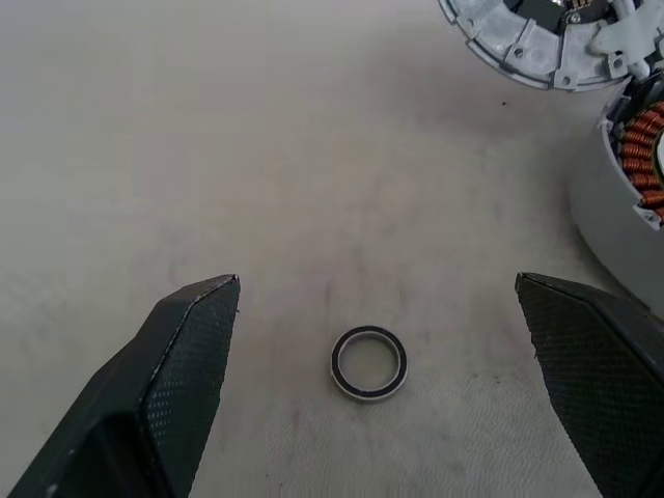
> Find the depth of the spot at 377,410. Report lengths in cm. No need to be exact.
10 cm
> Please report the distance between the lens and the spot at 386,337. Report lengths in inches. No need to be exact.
4 in
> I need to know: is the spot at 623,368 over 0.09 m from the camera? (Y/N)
N
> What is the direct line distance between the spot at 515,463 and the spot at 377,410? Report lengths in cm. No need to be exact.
3 cm
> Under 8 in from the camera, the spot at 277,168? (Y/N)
Y
